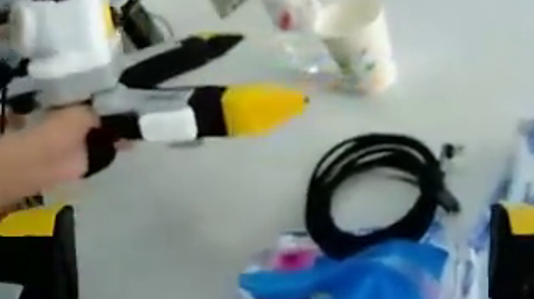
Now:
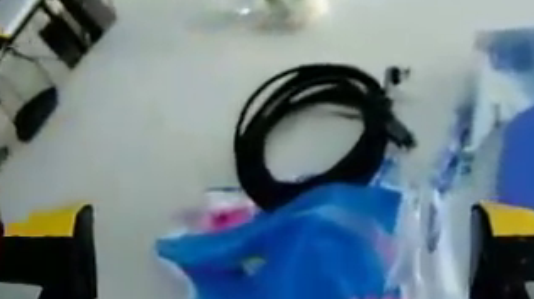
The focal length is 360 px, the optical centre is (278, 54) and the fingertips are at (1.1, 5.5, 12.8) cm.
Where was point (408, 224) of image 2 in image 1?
[450, 276]
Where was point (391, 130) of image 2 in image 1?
[441, 198]
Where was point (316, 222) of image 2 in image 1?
[378, 269]
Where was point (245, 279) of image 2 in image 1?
out of view
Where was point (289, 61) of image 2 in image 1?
[358, 127]
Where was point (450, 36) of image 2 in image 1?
[496, 114]
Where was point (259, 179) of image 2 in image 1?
[325, 228]
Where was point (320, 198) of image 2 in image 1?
[382, 250]
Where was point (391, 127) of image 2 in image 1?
[441, 195]
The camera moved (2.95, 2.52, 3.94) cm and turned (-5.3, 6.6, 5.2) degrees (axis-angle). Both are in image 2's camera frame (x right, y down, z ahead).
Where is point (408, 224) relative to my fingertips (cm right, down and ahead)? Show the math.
In image 1: (450, 276)
Lens distortion: too large to triangulate
Depth ~ 12.4 cm
Right of the camera ~ 5.1 cm
Down from the camera ~ 6.7 cm
From the fingertips = (right, down, depth) - fingertips = (5.1, 6.7, 12.4) - (1.1, 5.5, 12.8) = (4.0, 1.2, -0.4) cm
Between the fingers? maybe
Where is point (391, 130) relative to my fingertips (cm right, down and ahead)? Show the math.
In image 1: (441, 198)
Lens distortion: too large to triangulate
Depth ~ 18.7 cm
Right of the camera ~ 6.2 cm
Down from the camera ~ 4.2 cm
From the fingertips = (right, down, depth) - fingertips = (6.2, 4.2, 18.7) - (1.1, 5.5, 12.8) = (5.1, -1.3, 5.9) cm
Between the fingers? no
